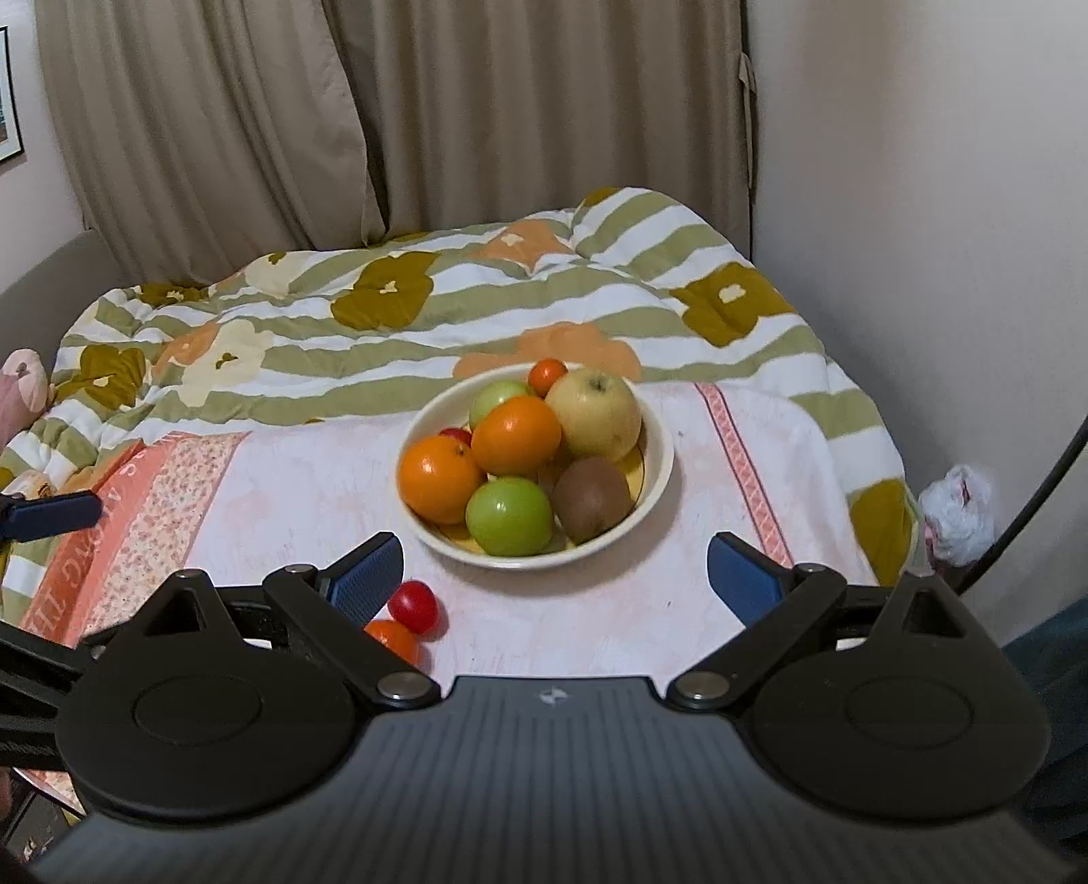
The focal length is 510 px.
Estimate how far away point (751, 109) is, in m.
1.074
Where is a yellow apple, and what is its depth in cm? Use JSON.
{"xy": [596, 412], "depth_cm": 33.3}
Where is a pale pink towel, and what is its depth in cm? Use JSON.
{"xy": [305, 490], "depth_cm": 38.5}
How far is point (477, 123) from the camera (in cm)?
116.5
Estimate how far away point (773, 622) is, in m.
0.071
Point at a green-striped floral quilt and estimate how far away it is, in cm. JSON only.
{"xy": [475, 307], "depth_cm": 89.0}
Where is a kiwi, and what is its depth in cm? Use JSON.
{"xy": [591, 498], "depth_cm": 29.7}
